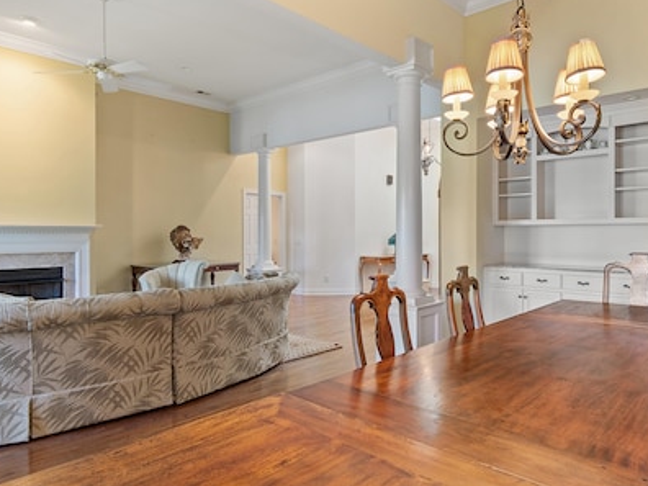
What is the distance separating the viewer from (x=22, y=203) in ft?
17.9

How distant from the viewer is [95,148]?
20.5 feet

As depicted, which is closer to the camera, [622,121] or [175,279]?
[622,121]

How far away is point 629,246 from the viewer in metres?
4.41

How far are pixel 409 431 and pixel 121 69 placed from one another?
14.2 feet

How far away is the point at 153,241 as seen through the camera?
23.7ft

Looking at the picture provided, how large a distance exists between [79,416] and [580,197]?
15.4ft

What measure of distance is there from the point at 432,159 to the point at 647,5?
15.1 ft

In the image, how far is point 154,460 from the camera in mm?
1056

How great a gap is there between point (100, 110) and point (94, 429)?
490 cm

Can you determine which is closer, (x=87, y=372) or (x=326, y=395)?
(x=326, y=395)

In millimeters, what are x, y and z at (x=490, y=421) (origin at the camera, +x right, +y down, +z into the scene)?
(447, 477, 1267)

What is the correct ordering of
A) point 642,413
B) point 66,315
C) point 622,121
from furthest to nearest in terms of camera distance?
point 622,121 > point 66,315 > point 642,413

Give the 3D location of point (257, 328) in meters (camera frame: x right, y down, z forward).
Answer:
(-0.54, 0.70, 3.98)

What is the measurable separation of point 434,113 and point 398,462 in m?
5.09

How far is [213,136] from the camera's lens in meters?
7.96

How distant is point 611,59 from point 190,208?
6006mm

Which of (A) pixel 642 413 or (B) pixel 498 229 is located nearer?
(A) pixel 642 413

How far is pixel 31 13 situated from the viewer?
15.4 feet

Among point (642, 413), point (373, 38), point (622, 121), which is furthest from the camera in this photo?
point (622, 121)

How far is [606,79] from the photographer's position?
12.8 ft

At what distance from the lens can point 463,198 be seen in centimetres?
462

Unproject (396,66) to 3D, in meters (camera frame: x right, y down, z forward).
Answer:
(0.61, -1.45, 3.87)
